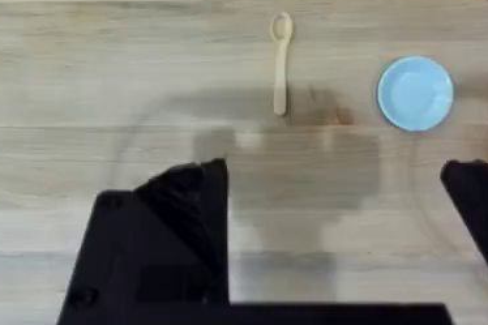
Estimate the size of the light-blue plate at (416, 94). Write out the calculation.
Physical size ≈ 8.0 cm
Edges: (377, 93), (453, 93)
Apparent size = 453 − 377 = 76 px
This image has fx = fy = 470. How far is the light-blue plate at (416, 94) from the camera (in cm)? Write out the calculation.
Depth = focal length × physical size ÷ apparent size = 470 × 8.0 ÷ 76 = 49.5 cm
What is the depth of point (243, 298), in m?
0.52
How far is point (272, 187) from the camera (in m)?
0.52
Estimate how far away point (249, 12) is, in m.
0.52
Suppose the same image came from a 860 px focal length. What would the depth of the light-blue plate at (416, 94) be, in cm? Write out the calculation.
Depth = focal length × physical size ÷ apparent size = 860 × 8.0 ÷ 76 = 90.5 cm
